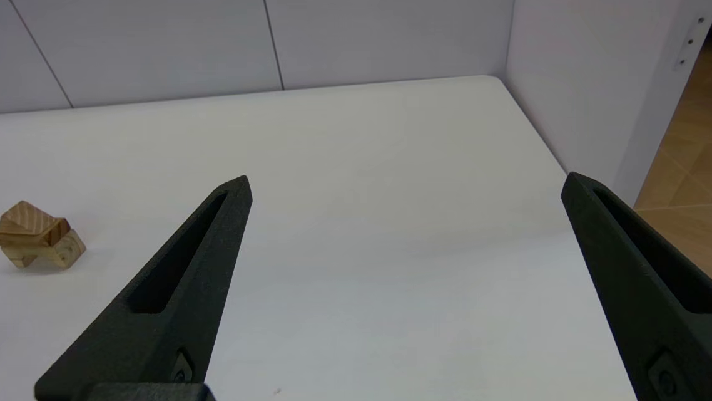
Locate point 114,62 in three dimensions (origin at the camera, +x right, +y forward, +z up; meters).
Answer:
(-0.395, 0.672, 0.225)

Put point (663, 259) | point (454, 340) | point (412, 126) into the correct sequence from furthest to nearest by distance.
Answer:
point (412, 126) > point (454, 340) > point (663, 259)

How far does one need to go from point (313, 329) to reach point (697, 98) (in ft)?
7.952

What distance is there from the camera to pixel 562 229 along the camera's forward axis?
14.64 inches

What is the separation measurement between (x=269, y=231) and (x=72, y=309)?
181 mm

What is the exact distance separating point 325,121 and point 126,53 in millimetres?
354

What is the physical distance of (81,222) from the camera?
1.503ft

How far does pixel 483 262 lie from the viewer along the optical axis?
1.147 feet

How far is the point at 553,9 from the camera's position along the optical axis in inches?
18.58

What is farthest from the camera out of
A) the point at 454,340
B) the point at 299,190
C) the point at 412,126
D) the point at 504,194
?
the point at 412,126

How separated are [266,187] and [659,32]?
0.391 m

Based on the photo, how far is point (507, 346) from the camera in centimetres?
28.5

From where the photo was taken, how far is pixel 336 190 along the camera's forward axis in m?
0.457

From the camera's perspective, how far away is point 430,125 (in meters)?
0.556

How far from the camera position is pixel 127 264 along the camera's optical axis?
1.293ft

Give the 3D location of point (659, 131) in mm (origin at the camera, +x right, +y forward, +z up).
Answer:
(250, 324, 57)

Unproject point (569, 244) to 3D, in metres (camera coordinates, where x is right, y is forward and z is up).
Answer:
(0.192, 0.357, -0.040)

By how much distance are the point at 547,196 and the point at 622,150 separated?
87 millimetres

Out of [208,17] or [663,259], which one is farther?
[208,17]

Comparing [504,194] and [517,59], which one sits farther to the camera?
[517,59]

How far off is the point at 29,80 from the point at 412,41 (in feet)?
2.114

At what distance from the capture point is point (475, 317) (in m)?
0.307

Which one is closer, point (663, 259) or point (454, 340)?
point (663, 259)
